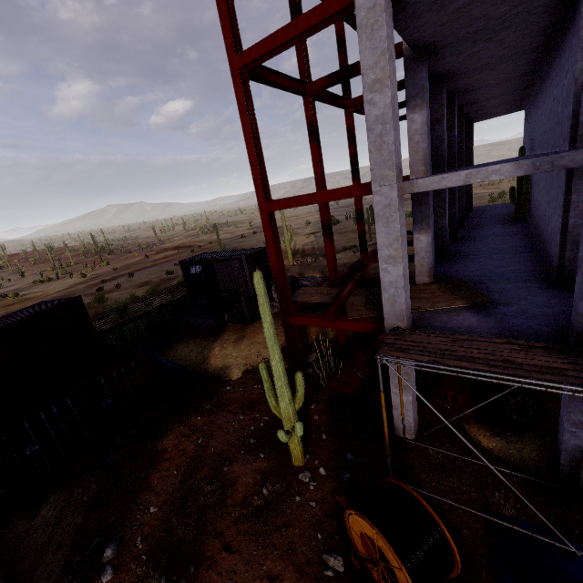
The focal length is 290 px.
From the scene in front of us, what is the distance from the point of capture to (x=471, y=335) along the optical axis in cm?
706

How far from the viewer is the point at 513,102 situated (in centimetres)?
2078

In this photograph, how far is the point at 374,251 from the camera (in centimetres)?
1823

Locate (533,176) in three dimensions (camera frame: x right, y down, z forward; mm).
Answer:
(13962, -6652, 16828)

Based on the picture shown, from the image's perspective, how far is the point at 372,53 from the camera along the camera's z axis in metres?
6.33

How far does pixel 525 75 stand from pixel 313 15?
45.1 feet

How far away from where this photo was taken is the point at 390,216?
7.30 m

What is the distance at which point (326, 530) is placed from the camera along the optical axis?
727 cm

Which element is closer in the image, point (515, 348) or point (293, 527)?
point (515, 348)

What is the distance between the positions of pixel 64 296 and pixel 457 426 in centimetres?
6751

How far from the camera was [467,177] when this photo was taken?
6406mm

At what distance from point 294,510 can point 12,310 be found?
2550 inches

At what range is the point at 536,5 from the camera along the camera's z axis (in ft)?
25.0

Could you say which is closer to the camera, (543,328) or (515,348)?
(515,348)

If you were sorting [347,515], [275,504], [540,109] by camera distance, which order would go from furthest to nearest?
[540,109] > [275,504] > [347,515]

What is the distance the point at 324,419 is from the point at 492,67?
51.8ft

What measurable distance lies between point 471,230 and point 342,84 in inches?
489

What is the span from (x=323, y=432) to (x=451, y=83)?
1589 cm

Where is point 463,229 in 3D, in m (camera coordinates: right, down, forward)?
(11.92, -4.33, 20.23)

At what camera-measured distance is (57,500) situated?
952 centimetres

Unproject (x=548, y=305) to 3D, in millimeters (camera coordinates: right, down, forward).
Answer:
(7228, 397, 8188)

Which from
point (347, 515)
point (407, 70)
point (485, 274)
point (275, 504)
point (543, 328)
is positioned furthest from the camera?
point (485, 274)

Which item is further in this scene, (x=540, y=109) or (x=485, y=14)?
(x=540, y=109)
